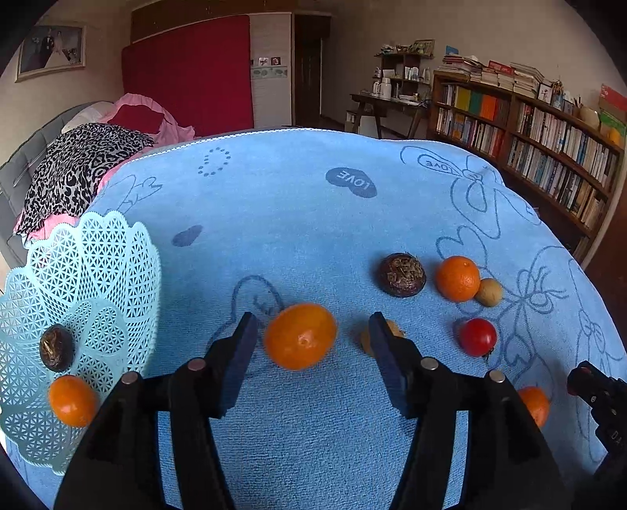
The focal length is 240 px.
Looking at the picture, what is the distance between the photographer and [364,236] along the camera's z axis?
0.744ft

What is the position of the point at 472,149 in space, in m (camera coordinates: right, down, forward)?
(1.203, -0.801, 1.368)

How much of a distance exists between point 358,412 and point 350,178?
0.281 meters

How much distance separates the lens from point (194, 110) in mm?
2467

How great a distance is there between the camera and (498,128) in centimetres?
109.9

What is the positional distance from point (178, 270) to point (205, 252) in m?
0.030

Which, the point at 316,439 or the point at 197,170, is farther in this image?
the point at 197,170

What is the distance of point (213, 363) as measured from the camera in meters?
0.076

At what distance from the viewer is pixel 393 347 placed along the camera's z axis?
85 millimetres

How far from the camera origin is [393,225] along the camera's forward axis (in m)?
0.241

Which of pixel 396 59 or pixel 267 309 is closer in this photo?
pixel 267 309

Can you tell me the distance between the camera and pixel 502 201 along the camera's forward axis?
286 mm

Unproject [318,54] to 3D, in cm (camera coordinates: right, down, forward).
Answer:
(16.1, -457.0, 402.1)

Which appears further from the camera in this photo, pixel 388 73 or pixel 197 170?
pixel 388 73

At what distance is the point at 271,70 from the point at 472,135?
2.832 meters

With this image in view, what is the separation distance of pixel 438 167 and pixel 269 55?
139.26 inches

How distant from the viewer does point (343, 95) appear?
11.747 ft
